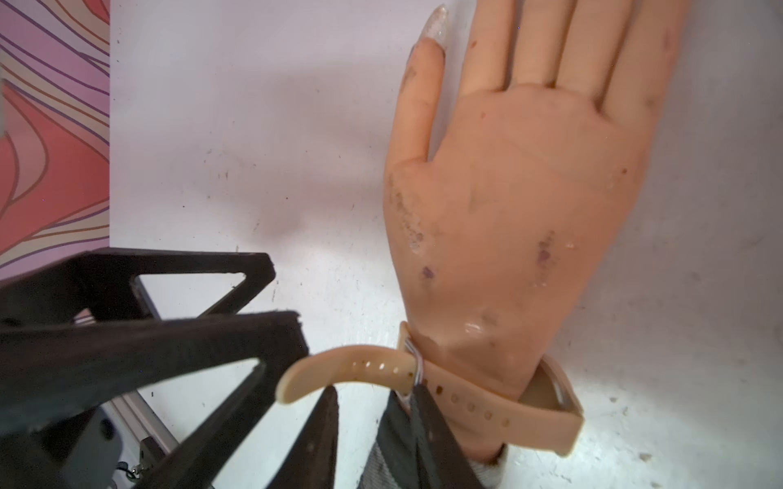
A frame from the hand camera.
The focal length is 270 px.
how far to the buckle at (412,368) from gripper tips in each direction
11 millimetres to the right, then 8 millimetres up, then 6 millimetres forward
